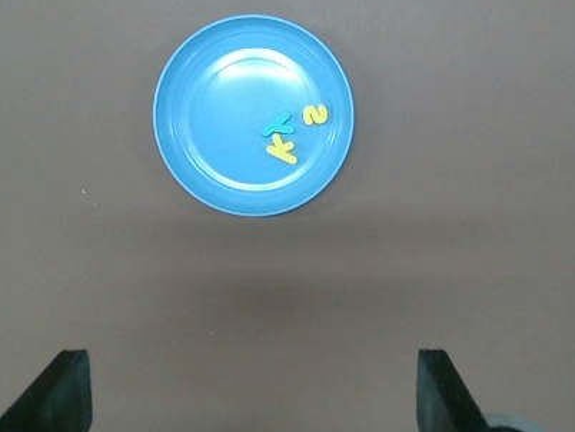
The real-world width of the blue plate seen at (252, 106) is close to 19.6 cm.
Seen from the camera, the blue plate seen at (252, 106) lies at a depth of 56.0 cm.
